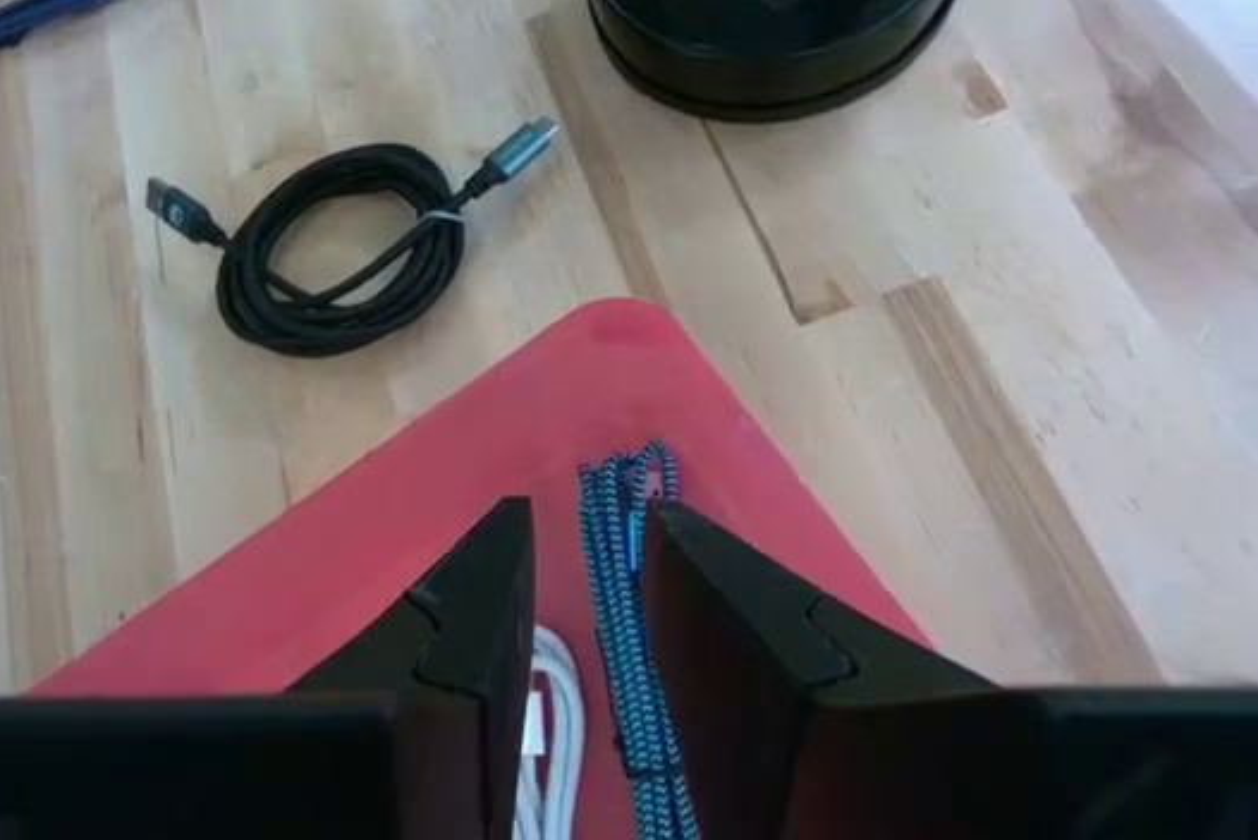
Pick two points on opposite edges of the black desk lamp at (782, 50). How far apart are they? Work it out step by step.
True span ≈ 10.2 cm
Edges: (608, 50), (919, 50)
Span in pixels = 919 − 608 = 311 px
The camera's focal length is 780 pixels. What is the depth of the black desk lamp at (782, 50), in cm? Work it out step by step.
Depth = focal length × true span / span in pixels = 780 × 10.2 / 311 = 25.6 cm
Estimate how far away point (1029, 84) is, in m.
0.246
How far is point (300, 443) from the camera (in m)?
0.271
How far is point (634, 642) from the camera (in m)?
0.213
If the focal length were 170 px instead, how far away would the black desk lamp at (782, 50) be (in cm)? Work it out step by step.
Depth = focal length × true span / span in pixels = 170 × 10.2 / 311 = 5.6 cm
